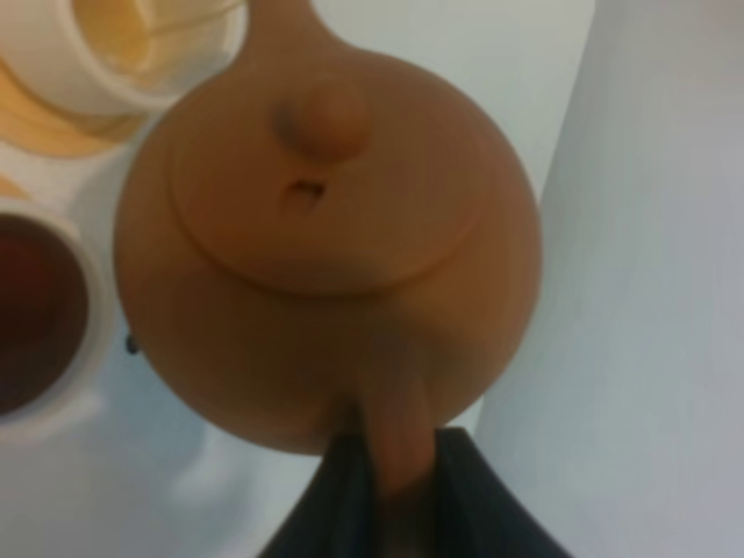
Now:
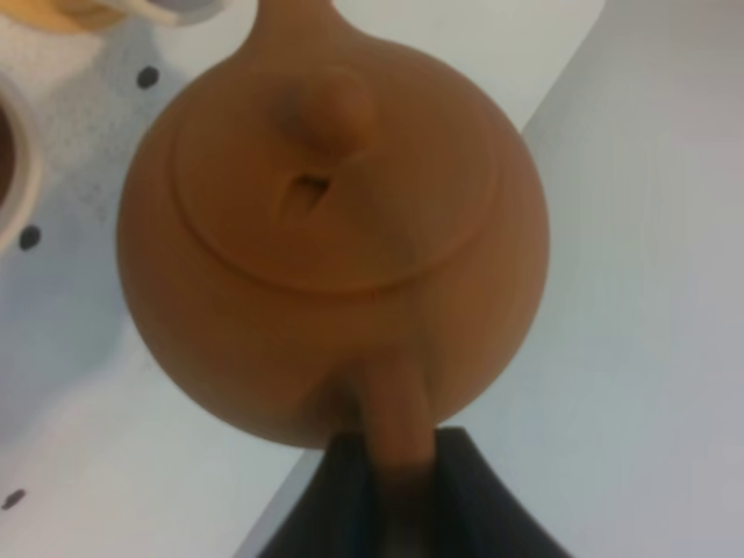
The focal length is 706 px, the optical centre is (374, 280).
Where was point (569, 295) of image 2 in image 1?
[685, 219]
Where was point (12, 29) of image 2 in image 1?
[52, 166]
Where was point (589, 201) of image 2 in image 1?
[672, 117]
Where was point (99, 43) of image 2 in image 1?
[133, 149]
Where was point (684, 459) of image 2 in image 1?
out of view
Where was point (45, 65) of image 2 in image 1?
[93, 186]
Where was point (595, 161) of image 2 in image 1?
[663, 74]
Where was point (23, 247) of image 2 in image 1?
[133, 352]
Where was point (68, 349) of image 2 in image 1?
[205, 431]
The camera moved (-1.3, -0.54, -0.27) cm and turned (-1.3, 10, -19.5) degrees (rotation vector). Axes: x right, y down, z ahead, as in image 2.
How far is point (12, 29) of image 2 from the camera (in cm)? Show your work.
Match in image 1: (52, 166)
Lens distortion: small
Corrected for the turn = (52, 166) rotated by (1.3, -10, 19.5) degrees = (-43, 4)
Parallax in x = -43 − 12 = -55 px
Pixels from centre = -43 − 374 = -417 px
Depth = (focal length × move right − pixels from centre × move ahead) / parallax = (706 × (-1.3) − (-417) × (-0.27)) / (-55) = (-917.8 − 112.59) / (-55) = -1030.39 / (-55) = 18.7 cm
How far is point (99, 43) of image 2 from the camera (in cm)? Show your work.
Match in image 1: (133, 149)
Lens distortion: small
Corrected for the turn = (133, 149) rotated by (1.3, -10, 19.5) degrees = (53, 22)
Parallax in x = 53 − 99 = -46 px
Pixels from centre = 53 − 374 = -321 px
Depth = (focal length × move right − pixels from centre × move ahead) / parallax = (706 × (-1.3) − (-321) × (-0.27)) / (-46) = (-917.8 − 86.67) / (-46) = -1004.47 / (-46) = 21.8 cm
